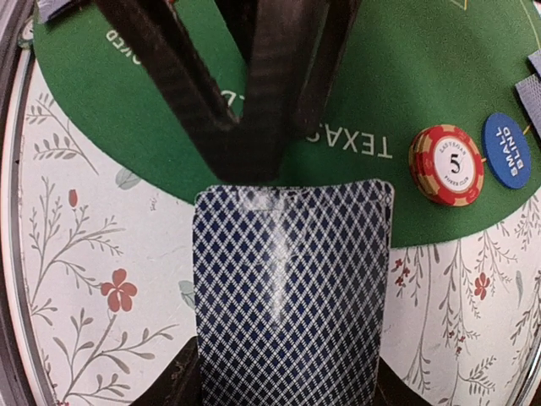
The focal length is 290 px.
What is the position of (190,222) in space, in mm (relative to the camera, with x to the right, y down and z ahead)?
(-34, 9, 117)

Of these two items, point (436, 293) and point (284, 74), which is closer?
point (284, 74)

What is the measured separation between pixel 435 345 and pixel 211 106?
0.148 metres

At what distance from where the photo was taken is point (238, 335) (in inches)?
3.01

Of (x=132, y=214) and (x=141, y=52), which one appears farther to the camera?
(x=132, y=214)

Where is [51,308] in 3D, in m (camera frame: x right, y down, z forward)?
(-0.107, 0.052, 0.105)

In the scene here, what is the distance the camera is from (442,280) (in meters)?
0.124

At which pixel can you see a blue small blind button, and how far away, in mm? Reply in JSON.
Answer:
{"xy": [506, 150], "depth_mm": 132}

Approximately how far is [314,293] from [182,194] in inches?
2.76

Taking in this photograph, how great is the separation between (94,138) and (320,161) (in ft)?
0.349

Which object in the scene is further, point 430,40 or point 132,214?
point 430,40

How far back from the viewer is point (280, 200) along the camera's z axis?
0.082m

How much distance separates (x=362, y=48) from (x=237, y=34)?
0.228 feet

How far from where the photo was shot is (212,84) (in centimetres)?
6.2

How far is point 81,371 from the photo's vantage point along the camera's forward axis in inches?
4.01

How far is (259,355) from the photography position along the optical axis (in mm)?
75

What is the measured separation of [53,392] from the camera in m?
0.097

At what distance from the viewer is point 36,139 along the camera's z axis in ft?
0.377
